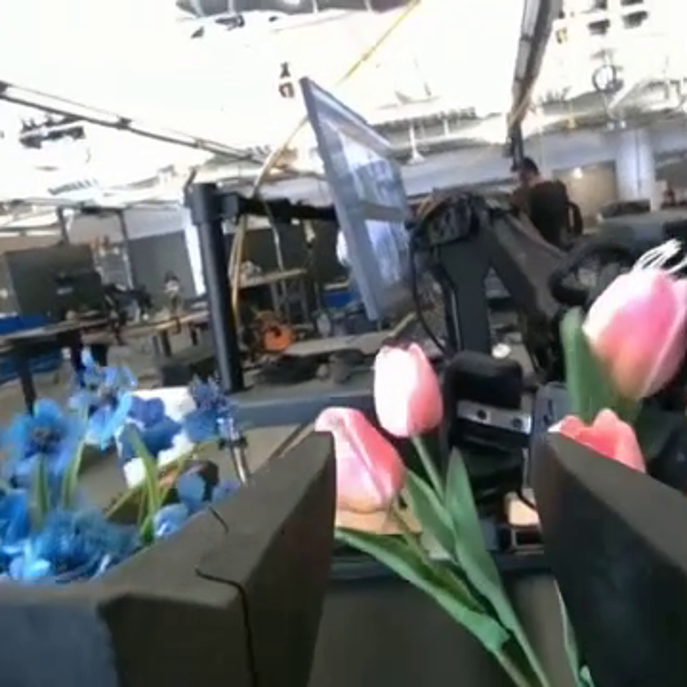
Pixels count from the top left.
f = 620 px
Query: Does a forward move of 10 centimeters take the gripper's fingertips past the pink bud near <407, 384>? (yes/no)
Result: no
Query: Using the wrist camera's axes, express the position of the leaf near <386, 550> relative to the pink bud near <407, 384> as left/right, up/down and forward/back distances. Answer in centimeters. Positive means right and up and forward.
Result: [-1, -7, -3]
